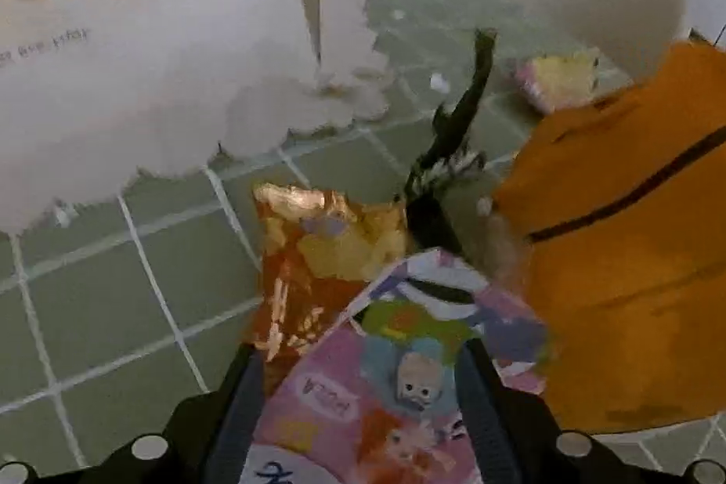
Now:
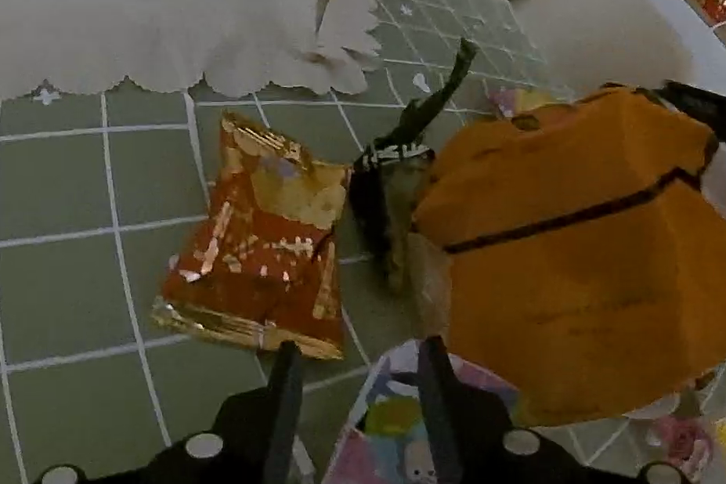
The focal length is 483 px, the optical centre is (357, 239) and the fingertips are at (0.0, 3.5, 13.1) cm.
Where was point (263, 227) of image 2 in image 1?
[326, 296]
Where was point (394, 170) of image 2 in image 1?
[448, 187]
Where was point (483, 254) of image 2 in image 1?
[567, 238]
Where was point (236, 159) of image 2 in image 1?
[277, 229]
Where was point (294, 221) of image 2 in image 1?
[357, 281]
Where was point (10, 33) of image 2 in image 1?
[6, 161]
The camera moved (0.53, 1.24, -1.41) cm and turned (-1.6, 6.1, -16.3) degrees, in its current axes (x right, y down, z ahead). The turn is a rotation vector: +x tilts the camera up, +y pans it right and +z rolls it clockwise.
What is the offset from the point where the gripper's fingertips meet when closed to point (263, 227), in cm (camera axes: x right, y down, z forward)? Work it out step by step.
In image 1: (326, 296)
Lens distortion: small
Without the rotation = (326, 296) rotated by (1.6, -6.1, 16.3) degrees = (262, 265)
Shift in y = 265 - 227 = 38 px
Pixels from centre = 265 - 239 = 26 px
Depth = (focal length * move down - pixels from centre * move ahead) / shift = (483 * 1.24 - 26 * (-1.41)) / 38 = (598.92 - (-36.66)) / 38 = 635.58 / 38 = 16.7 cm
Right of the camera = (x - centre x) * depth / focal length = (263 - 357) * 16.7 / 483 = -3.3 cm
Down from the camera = (y - centre y) * depth / focal length = (227 - 239) * 16.7 / 483 = -0.4 cm
Offset = (right, down, depth) - fingertips = (-3.3, -0.4, 16.7) - (0.0, 3.5, 13.1) = (-3.3, -3.9, 3.6) cm
Would the fingertips close on that exact spot? no
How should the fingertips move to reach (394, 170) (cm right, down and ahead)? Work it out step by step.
In image 1: (448, 187)
Lens distortion: small
Without the rotation = (448, 187) rotated by (1.6, -6.1, 16.3) degrees = (409, 195)
Shift in y = 195 - 170 = 25 px
Pixels from centre = 195 - 239 = -44 px
Depth = (focal length * move down - pixels from centre * move ahead) / shift = (483 * 1.24 - (-44) * (-1.41)) / 25 = (598.92 - 62.04) / 25 = 536.88 / 25 = 21.5 cm
Right of the camera = (x - centre x) * depth / focal length = (394 - 357) * 21.5 / 483 = 1.6 cm
Down from the camera = (y - centre y) * depth / focal length = (170 - 239) * 21.5 / 483 = -3.1 cm
Offset = (right, down, depth) - fingertips = (1.6, -3.1, 21.5) - (0.0, 3.5, 13.1) = (1.6, -6.6, 8.4) cm
Would the fingertips close on that exact spot? no
